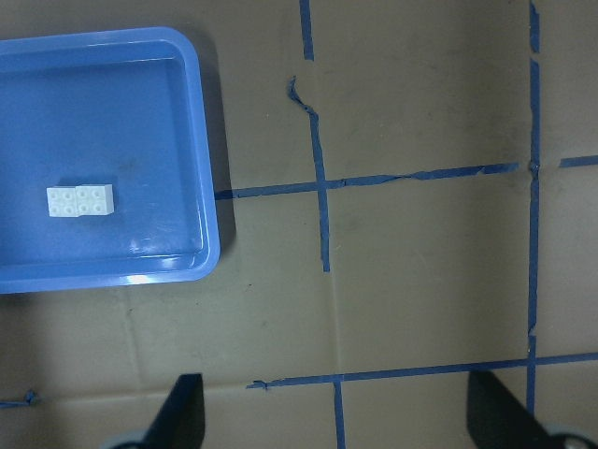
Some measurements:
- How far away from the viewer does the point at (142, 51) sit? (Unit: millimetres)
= 444
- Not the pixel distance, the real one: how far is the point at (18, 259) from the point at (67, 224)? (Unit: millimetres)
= 76
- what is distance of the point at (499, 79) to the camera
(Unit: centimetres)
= 46.2
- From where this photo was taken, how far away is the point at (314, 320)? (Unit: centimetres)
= 51.8
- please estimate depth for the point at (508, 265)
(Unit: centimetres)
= 50.3
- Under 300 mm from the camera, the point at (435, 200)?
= Nope
